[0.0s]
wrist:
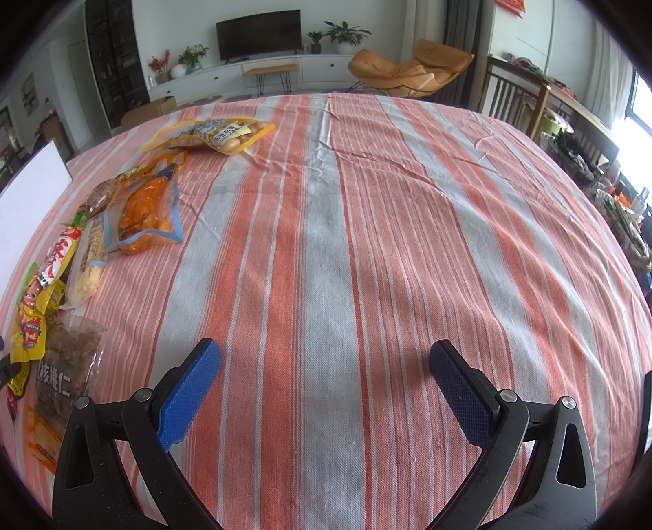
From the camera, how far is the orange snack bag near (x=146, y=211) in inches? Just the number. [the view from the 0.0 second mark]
6.3

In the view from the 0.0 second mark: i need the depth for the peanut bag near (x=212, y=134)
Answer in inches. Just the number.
8.5

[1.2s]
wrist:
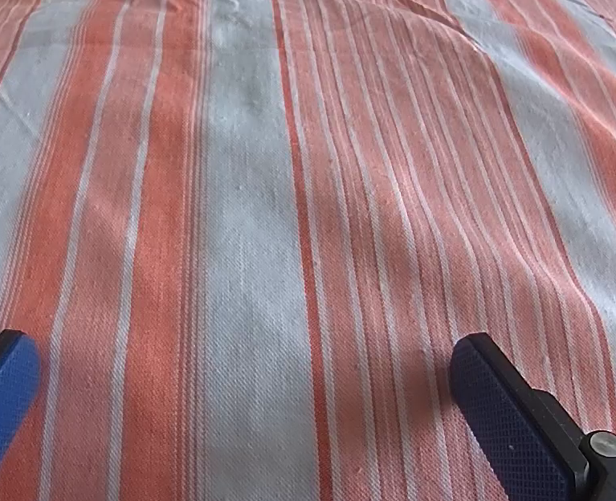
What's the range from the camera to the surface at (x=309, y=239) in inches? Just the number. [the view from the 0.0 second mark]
6.0

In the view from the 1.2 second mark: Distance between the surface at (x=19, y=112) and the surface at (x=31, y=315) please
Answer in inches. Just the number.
3.1

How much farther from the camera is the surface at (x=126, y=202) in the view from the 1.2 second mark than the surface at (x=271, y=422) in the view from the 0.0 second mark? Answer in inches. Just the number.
1.6

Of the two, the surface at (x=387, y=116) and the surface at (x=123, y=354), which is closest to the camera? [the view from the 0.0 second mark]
surface at (x=123, y=354)

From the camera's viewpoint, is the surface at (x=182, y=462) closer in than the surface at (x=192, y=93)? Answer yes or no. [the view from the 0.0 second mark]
Yes

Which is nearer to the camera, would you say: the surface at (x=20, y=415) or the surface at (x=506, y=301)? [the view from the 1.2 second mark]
surface at (x=20, y=415)

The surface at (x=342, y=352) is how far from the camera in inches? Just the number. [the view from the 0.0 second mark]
4.4

